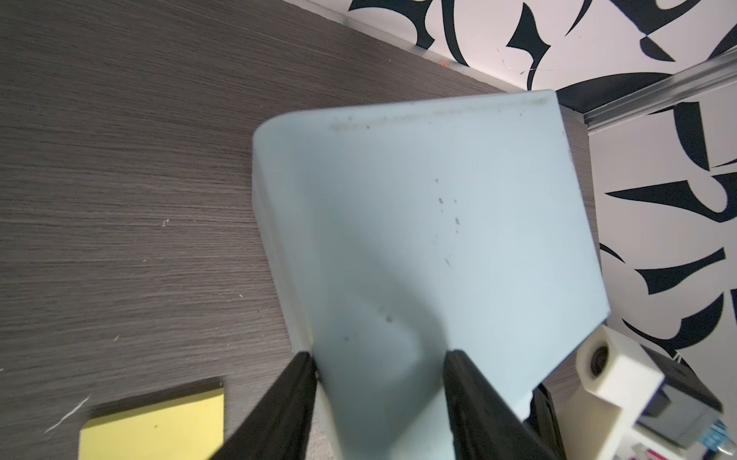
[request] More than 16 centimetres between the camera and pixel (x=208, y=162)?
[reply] Yes
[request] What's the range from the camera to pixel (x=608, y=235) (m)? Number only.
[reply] 0.53
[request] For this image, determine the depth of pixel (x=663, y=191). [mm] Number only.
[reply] 467
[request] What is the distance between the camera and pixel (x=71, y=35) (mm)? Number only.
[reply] 186
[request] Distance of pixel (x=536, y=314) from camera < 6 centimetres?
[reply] No
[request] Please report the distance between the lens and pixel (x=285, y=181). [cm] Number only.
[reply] 8
